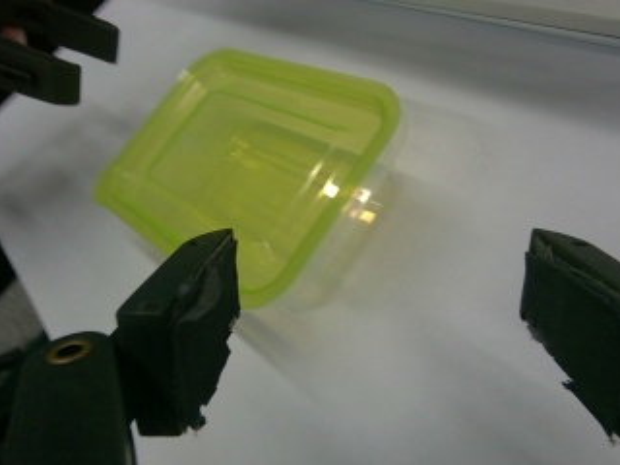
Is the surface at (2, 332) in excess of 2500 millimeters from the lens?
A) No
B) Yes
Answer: A)
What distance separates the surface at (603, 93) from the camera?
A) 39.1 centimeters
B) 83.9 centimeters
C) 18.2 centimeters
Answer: C)
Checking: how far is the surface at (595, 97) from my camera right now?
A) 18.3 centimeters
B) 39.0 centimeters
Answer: A)
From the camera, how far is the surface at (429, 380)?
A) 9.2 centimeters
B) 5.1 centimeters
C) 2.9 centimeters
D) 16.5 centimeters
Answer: D)
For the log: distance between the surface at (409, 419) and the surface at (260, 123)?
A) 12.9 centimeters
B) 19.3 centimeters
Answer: B)
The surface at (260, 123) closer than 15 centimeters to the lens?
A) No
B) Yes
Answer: A)
